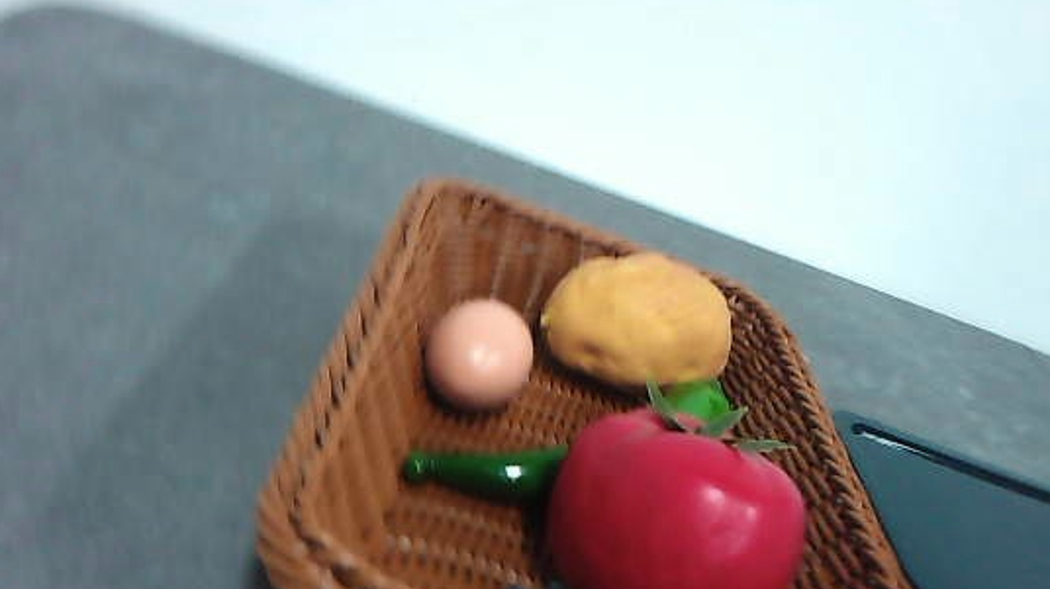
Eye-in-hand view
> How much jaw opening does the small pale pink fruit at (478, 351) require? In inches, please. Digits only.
1.7
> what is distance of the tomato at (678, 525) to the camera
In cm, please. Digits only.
24.9
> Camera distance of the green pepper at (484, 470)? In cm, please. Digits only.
31.1
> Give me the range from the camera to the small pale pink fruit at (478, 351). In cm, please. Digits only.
34.1
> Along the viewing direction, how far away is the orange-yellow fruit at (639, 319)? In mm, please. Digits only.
384
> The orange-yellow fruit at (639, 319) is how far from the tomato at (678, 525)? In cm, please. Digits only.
15.2
